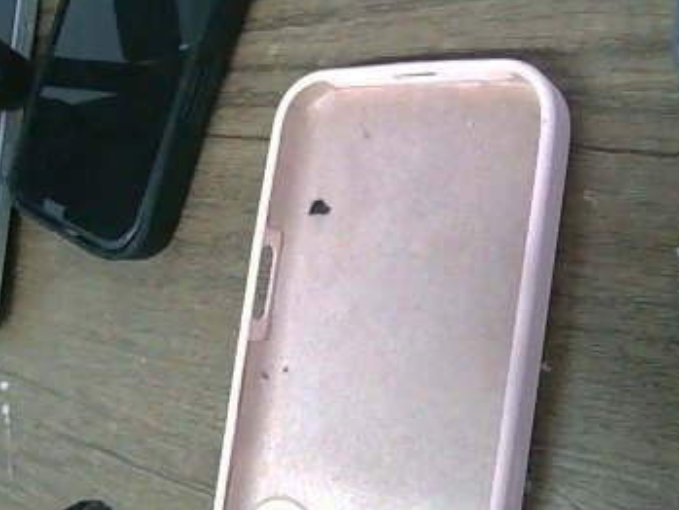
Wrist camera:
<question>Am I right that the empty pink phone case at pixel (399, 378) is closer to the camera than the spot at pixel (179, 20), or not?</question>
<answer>yes</answer>
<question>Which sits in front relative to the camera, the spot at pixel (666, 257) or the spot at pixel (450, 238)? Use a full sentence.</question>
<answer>Weighing the spot at pixel (666, 257) against the spot at pixel (450, 238) for camera distance, the nearer is the spot at pixel (666, 257).</answer>
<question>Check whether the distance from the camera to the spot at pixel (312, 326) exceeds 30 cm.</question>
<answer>no</answer>
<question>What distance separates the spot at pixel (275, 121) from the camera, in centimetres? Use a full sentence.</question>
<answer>In this image, the depth of the spot at pixel (275, 121) is roughly 19.9 cm.</answer>
